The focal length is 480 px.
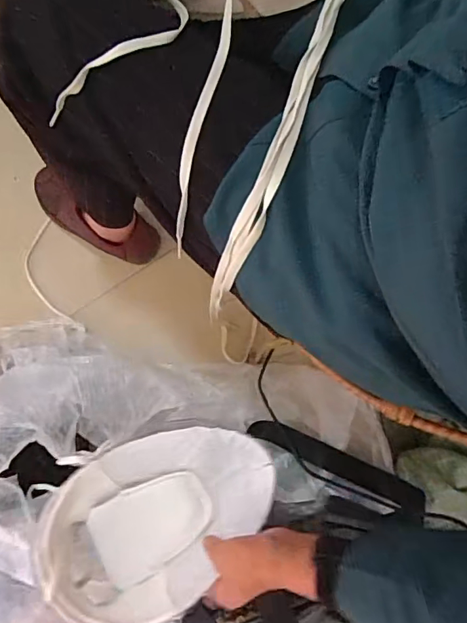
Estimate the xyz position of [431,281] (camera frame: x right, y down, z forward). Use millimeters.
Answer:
(109, -19, 275)

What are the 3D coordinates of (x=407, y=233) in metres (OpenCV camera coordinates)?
(0.099, -0.048, 0.280)

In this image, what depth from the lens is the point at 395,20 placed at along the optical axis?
0.315 meters

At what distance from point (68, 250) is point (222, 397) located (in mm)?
358

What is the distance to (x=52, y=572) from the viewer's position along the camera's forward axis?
483 millimetres

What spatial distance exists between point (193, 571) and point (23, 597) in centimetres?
28.7

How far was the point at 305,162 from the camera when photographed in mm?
331

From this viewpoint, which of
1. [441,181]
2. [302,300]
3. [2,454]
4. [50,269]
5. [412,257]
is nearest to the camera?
[441,181]

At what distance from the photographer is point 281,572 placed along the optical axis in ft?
1.539

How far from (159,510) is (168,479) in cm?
3.4

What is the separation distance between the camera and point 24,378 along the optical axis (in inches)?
24.41

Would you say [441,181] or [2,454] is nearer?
[441,181]

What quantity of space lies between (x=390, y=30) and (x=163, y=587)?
555 millimetres

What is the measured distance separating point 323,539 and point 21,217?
71.6 centimetres

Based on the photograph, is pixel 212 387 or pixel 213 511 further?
pixel 212 387

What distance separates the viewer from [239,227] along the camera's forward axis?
365mm

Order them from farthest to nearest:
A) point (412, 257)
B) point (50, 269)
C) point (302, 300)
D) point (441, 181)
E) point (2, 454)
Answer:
point (50, 269)
point (2, 454)
point (302, 300)
point (412, 257)
point (441, 181)

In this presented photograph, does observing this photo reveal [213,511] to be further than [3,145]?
No

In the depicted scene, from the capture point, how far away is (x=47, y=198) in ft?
2.487

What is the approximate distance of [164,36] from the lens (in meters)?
0.350

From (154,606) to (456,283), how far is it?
445 millimetres

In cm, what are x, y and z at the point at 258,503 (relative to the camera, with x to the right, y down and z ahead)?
(2.5, 20.7, 56.1)

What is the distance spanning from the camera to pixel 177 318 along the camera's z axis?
77.0 centimetres
